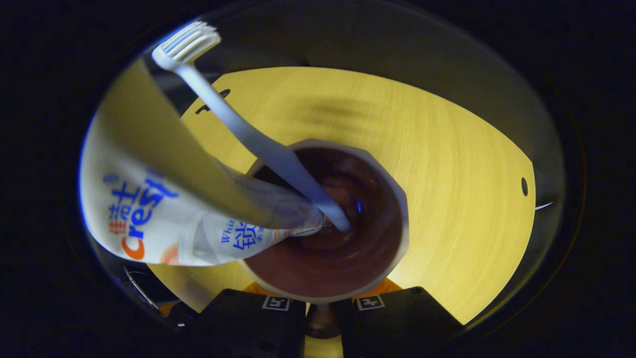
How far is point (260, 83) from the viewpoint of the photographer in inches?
12.19

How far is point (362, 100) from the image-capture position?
25.4 cm

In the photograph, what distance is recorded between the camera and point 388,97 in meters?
0.249

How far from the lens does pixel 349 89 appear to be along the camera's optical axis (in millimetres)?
264

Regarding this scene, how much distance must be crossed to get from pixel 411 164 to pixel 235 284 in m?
0.356

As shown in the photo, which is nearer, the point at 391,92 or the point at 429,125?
the point at 429,125

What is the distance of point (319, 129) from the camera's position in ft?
0.804

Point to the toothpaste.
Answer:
[162, 215]

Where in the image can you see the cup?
[344, 235]

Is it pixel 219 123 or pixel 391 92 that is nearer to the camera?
pixel 391 92

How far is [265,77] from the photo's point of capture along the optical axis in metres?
0.315

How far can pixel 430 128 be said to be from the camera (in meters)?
0.222

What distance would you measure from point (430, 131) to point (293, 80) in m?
0.299

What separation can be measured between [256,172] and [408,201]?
20.2cm

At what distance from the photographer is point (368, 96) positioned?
0.254 metres

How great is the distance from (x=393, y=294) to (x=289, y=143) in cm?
24.4

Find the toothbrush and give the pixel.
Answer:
(248, 134)

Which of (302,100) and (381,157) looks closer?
(381,157)

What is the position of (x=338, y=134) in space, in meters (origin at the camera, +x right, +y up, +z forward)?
(0.032, 0.077, 0.239)

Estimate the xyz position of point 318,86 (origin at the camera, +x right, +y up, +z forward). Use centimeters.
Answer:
(0.1, 20.9, 27.6)
